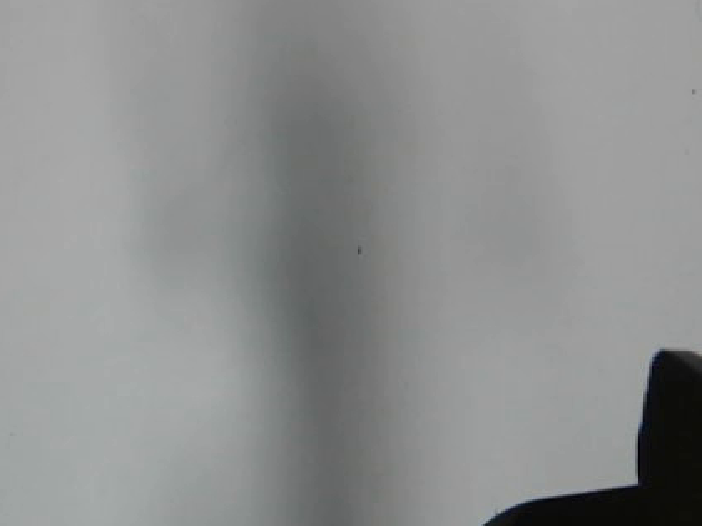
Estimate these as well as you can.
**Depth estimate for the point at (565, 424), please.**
The depth of the point at (565, 424) is 37.0cm.

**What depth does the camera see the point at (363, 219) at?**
In this image, the depth of the point at (363, 219) is roughly 35.3cm.

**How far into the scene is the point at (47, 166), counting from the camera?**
The point at (47, 166) has a depth from the camera of 33.7cm.

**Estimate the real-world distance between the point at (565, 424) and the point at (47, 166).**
Going straight from the point at (565, 424) to the point at (47, 166) covers 24.7cm.

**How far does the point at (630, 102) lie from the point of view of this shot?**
In this image, the depth of the point at (630, 102) is roughly 35.9cm.

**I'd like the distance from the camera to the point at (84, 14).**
The image puts the point at (84, 14) at a depth of 33.2cm.

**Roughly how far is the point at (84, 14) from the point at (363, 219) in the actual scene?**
The direct distance between the point at (84, 14) and the point at (363, 219) works out to 14.5cm.

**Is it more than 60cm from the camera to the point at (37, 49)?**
nope

